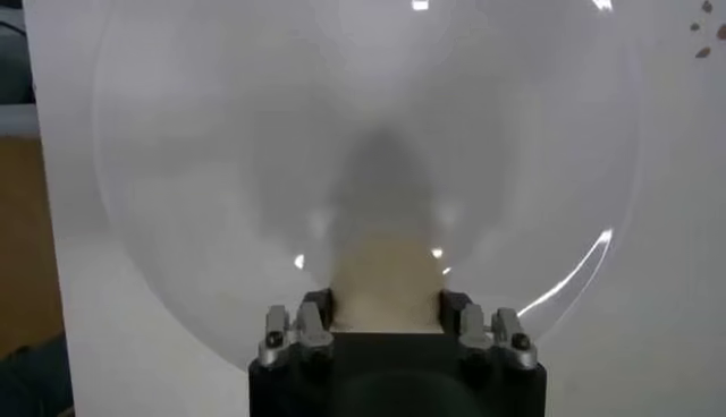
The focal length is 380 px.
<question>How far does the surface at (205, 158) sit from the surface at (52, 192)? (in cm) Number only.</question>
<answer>9.9</answer>
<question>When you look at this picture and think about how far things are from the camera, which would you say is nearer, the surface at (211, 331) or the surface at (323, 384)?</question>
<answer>surface at (323, 384)</answer>
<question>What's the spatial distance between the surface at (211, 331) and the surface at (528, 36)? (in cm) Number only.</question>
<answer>27.6</answer>
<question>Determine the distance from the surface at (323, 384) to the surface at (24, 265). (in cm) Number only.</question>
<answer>125.7</answer>
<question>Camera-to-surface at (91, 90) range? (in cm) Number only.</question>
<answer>23.1</answer>
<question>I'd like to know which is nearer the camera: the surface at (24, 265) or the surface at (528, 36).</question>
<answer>surface at (528, 36)</answer>
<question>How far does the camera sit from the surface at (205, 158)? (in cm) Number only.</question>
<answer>23.6</answer>
